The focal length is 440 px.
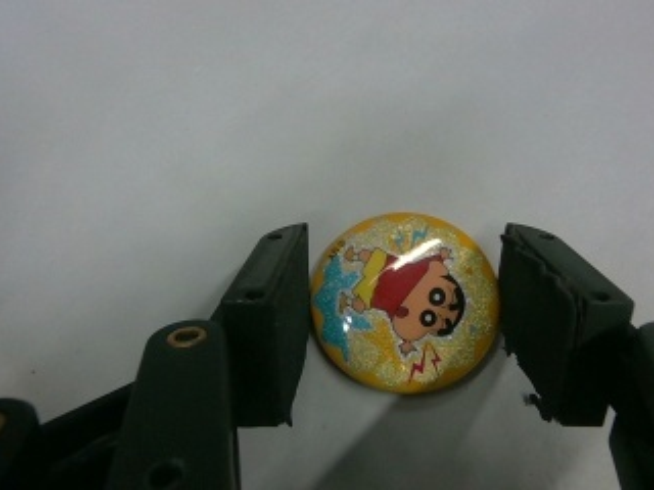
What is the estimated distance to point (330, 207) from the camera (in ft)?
0.385

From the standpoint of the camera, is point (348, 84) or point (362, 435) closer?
point (362, 435)

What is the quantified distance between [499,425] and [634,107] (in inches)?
4.02

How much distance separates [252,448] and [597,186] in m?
0.110

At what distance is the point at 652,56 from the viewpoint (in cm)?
13.2

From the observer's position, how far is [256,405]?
74mm

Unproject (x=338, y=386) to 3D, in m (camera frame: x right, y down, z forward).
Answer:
(0.003, 0.032, 0.100)

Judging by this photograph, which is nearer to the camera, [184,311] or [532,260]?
[532,260]

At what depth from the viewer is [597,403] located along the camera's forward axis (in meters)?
0.067

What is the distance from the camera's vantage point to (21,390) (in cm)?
10.4

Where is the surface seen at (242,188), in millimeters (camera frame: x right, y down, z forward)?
(-22, -15, 121)

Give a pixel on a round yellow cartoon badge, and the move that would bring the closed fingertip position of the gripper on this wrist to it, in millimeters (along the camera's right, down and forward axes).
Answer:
[405,305], offset (-3, 6, -21)

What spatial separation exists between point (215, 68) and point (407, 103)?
0.060 m

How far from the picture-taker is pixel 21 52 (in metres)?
0.145

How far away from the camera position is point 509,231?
0.297 ft

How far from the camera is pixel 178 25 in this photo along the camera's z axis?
0.147m

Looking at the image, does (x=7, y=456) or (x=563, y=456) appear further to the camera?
(x=563, y=456)

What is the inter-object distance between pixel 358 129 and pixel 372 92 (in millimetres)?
14
